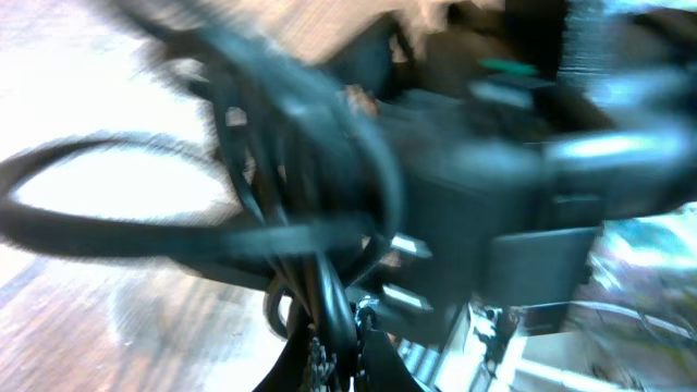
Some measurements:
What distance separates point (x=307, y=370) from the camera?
That's 6.2 cm.
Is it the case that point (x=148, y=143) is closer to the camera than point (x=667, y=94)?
nope
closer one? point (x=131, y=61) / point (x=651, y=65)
Going with point (x=651, y=65).
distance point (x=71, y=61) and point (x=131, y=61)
Somewhere around 4.0 cm.
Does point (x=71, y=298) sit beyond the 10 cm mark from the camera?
yep
